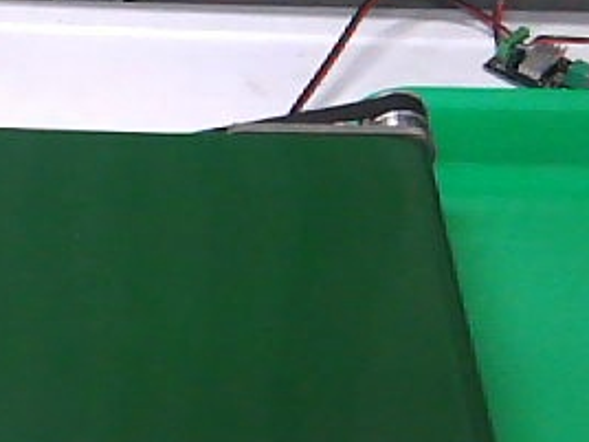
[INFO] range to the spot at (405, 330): 354 mm
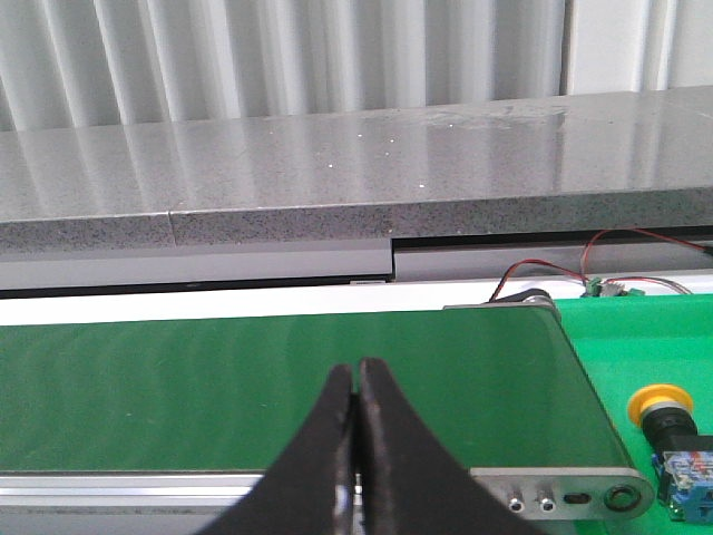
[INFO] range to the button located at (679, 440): 314 mm
